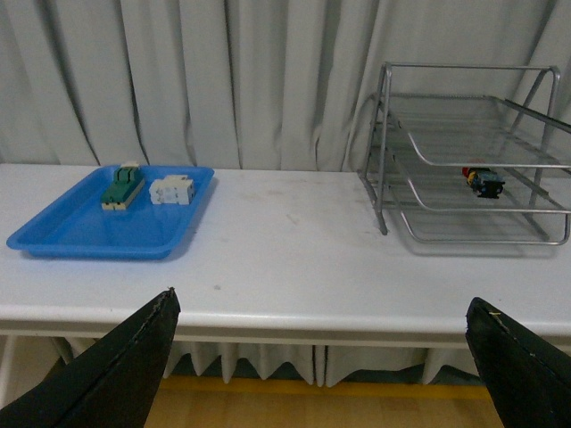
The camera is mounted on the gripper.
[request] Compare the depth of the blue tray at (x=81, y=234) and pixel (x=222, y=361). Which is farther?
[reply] pixel (x=222, y=361)
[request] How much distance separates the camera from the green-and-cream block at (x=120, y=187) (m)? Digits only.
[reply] 0.691
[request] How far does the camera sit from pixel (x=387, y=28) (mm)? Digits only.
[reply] 660
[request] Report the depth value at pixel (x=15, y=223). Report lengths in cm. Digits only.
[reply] 63.7
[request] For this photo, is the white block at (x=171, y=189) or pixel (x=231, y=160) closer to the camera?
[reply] white block at (x=171, y=189)
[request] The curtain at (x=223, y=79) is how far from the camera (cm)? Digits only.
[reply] 71.9
